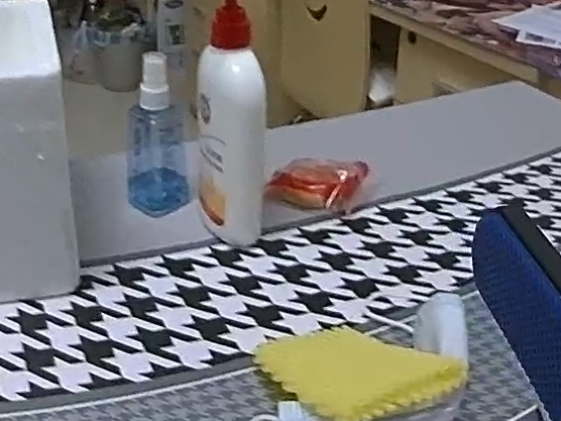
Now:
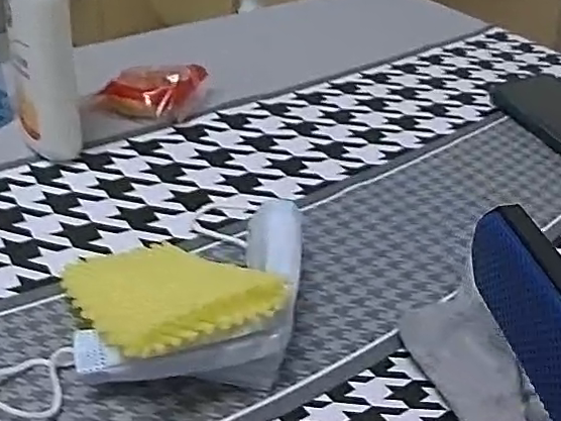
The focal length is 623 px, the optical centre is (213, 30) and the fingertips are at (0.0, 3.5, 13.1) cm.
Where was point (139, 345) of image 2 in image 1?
[350, 416]
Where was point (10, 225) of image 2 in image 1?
[197, 303]
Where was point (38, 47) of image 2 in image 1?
[236, 146]
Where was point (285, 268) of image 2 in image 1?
[457, 353]
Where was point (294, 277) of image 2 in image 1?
[465, 361]
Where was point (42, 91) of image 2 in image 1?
[234, 184]
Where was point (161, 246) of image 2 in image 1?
[339, 329]
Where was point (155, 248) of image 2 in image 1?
[334, 330]
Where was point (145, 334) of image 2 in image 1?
[356, 407]
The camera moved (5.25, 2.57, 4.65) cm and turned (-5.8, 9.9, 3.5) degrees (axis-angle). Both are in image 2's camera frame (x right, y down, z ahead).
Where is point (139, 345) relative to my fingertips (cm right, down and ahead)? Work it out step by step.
Same point in image 1: (350, 416)
Lens distortion: too large to triangulate
Depth ≈ 19.4 cm
Right of the camera ≈ -2.6 cm
Down from the camera ≈ 10.8 cm
From the fingertips = (right, down, depth) - fingertips = (-2.6, 10.8, 19.4) - (0.0, 3.5, 13.1) = (-2.6, 7.3, 6.3) cm
If I closed now, would that point be between the fingertips? no
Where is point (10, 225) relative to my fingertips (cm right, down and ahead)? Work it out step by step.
Same point in image 1: (197, 303)
Lens distortion: too large to triangulate
Depth ≈ 33.6 cm
Right of the camera ≈ -11.8 cm
Down from the camera ≈ 11.3 cm
From the fingertips = (right, down, depth) - fingertips = (-11.8, 11.3, 33.6) - (0.0, 3.5, 13.1) = (-11.8, 7.8, 20.5) cm
If I closed now, would that point be between the fingertips? no
